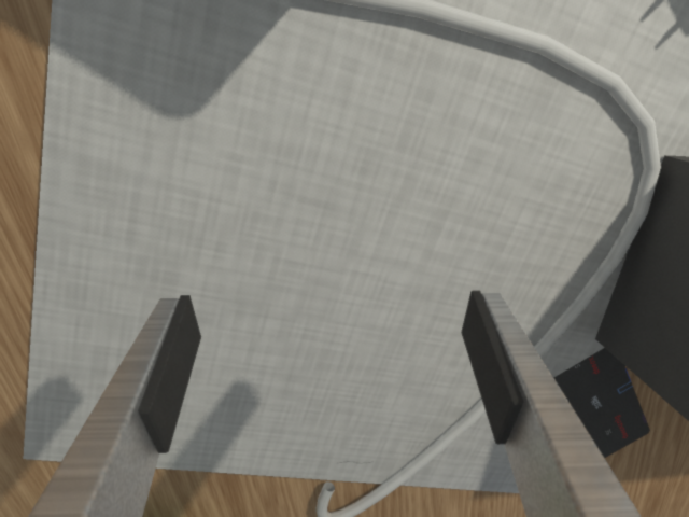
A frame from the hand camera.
1. how far apart the spot at (12, 288) and the spot at (188, 80)
(A) 49.3 cm
(B) 10.6 cm
(C) 22.9 cm
B
2. Given 6.5 cm, is the spot at (39, 64) nearer the camera than that?
(A) Yes
(B) No
B
3. How far into the scene is the card at (604, 401), counting from the camera?
(A) 26.0 cm
(B) 48.8 cm
A
